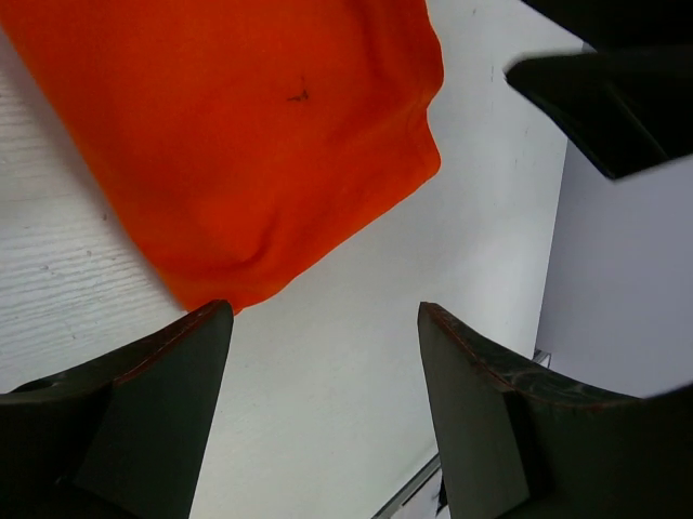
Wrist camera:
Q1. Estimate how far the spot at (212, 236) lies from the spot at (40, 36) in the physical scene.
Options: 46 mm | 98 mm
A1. 98 mm

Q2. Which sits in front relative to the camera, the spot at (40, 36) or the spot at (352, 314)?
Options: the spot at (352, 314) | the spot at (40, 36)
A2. the spot at (40, 36)

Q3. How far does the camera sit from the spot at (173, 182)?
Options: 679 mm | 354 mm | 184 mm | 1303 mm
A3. 184 mm

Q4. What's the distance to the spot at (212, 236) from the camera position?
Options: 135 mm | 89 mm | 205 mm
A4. 205 mm

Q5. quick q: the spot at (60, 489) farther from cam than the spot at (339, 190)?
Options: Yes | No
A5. No

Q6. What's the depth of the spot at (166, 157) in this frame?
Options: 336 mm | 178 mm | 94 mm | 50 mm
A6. 178 mm

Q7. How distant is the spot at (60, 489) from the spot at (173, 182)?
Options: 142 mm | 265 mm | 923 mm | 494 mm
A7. 142 mm

